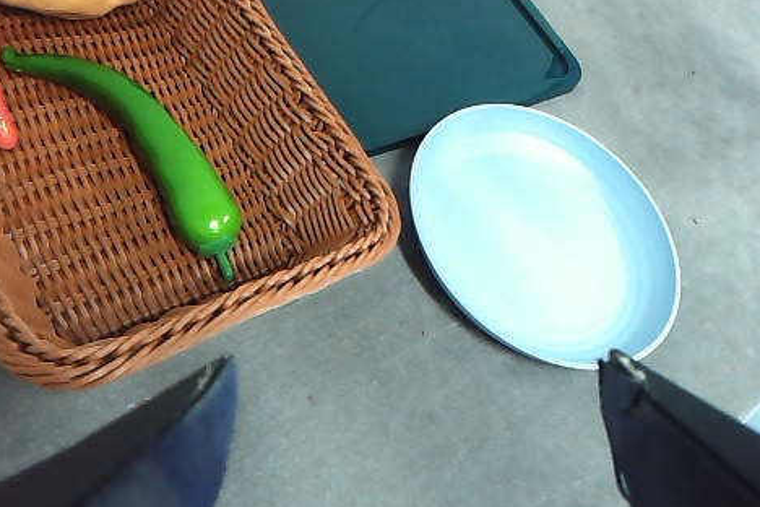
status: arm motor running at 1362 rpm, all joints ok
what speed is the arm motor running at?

1362 rpm

Tell me how wide the pale blue plate at 543,236 is. (in mm) Answer in a sentence.

I'd say 198 mm.

Distance of the dark green tray at 410,33 from the lens in mm? Tell me briefly.

About 554 mm.

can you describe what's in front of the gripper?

there's a brown woven basket on the left holding a long green pepper, with bits of a tan object and a reddish one at its edge. to its right, a pale blue plate sits on a grey surface next to a dark green flat tray or board. the two dark gripper fingers show at the bottom.

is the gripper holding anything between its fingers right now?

no, nothing's in its grip.

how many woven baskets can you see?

there is one woven basket.

